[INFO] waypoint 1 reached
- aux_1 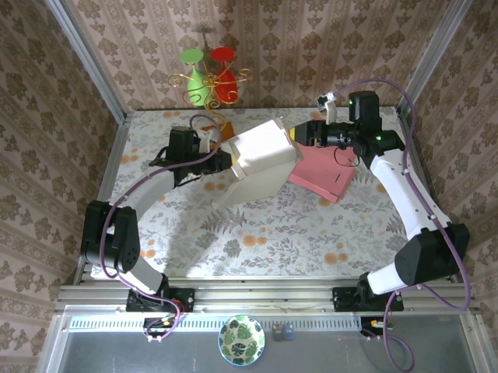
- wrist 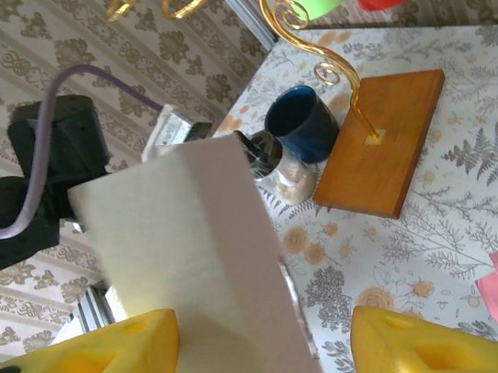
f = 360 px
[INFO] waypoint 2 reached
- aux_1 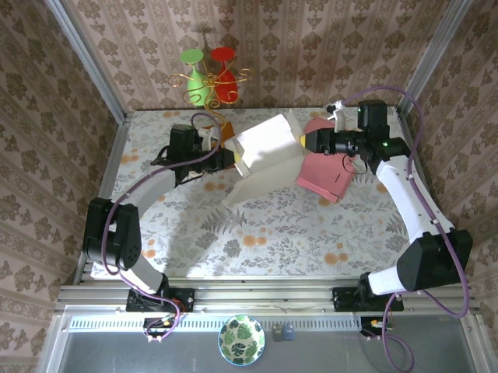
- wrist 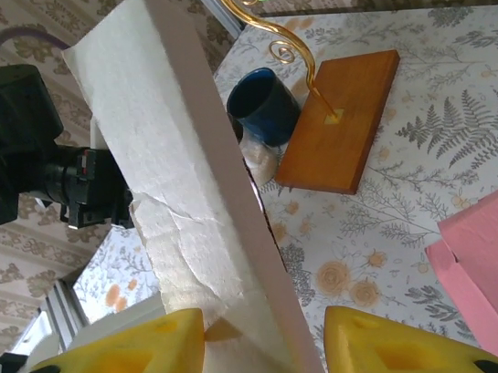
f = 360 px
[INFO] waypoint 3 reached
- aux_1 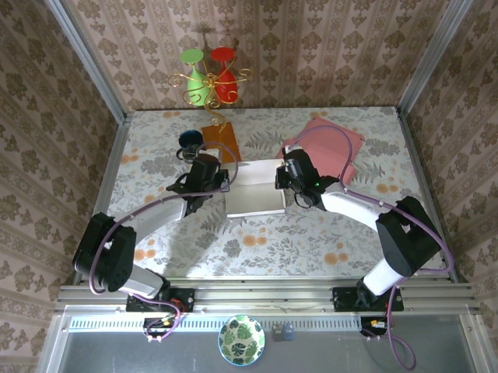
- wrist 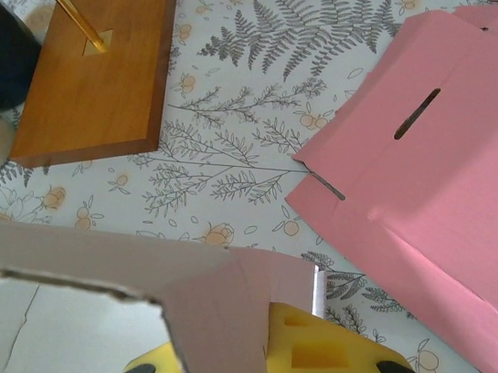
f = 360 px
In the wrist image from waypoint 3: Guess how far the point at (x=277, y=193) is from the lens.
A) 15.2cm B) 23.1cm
B) 23.1cm

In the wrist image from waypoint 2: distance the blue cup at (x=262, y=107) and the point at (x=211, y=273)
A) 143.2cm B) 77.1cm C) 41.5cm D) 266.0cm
C) 41.5cm

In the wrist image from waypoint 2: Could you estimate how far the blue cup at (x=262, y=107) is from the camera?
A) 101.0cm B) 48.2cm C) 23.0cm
B) 48.2cm

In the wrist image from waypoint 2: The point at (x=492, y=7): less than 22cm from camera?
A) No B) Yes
A) No

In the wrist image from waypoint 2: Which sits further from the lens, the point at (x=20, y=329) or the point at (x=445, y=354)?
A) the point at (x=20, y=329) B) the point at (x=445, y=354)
A) the point at (x=20, y=329)

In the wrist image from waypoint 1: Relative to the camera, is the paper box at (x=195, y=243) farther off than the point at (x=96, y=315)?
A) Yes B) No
B) No

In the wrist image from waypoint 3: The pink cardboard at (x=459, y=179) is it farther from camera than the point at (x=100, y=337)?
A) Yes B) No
B) No

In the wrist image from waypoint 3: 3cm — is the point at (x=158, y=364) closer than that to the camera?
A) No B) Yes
A) No

